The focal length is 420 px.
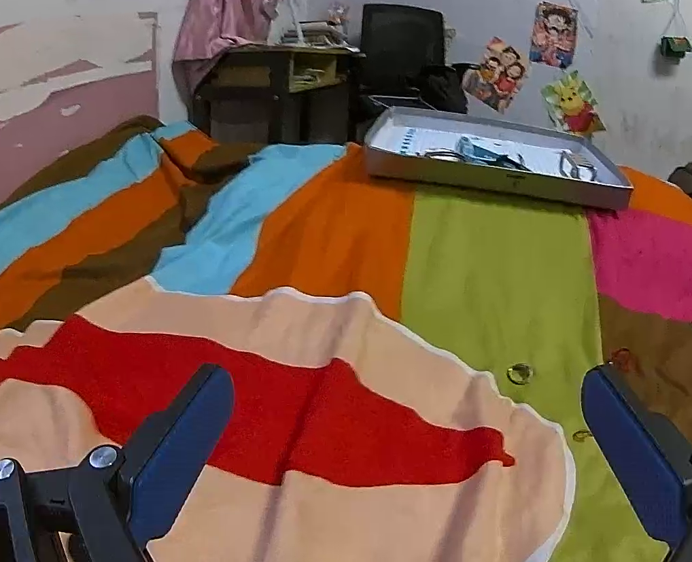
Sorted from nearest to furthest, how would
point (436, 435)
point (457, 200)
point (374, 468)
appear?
point (374, 468) < point (436, 435) < point (457, 200)

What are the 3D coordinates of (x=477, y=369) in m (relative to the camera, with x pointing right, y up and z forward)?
(0.109, -0.076, 0.337)

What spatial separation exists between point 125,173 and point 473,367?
864 mm

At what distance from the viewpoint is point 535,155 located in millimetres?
589

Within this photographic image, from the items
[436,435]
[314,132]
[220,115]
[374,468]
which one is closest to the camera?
[374,468]

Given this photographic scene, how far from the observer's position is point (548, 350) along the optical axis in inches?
13.91

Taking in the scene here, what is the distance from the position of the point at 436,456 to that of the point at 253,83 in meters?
1.23

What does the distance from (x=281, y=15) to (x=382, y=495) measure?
199.3 cm

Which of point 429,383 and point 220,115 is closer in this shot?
point 429,383

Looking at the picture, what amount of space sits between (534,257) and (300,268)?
249 mm

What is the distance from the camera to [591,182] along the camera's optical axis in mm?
425

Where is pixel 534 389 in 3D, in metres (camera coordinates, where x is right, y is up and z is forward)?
(0.156, -0.094, 0.320)

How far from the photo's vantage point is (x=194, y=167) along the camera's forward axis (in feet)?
2.83

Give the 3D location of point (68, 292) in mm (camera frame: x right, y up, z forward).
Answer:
(-385, -23, 486)

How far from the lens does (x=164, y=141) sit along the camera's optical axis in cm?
94.8

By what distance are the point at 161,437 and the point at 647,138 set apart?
2651mm

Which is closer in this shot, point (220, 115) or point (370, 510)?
point (370, 510)

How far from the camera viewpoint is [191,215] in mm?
676

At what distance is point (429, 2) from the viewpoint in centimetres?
186.3

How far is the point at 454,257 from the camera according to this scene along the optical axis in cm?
42.3

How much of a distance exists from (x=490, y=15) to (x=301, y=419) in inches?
90.42

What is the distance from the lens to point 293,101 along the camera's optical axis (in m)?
1.24
